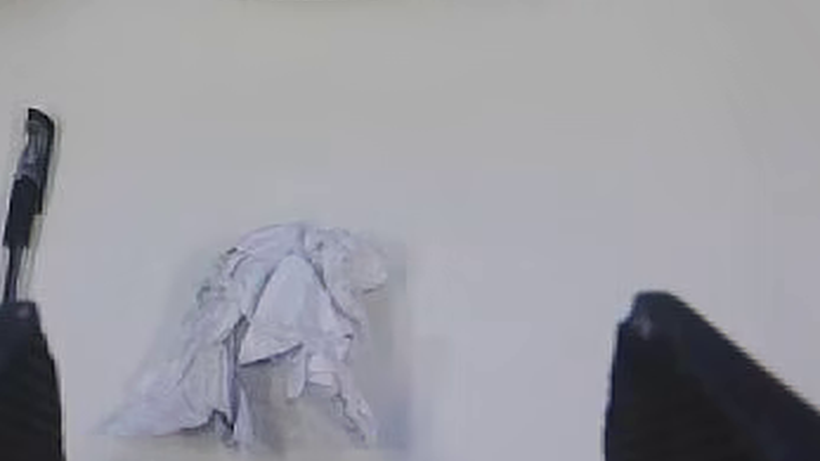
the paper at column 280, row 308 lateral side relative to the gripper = left
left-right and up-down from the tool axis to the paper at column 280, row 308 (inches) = 0.5 to the left / 6.4 down
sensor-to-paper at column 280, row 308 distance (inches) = 15.8
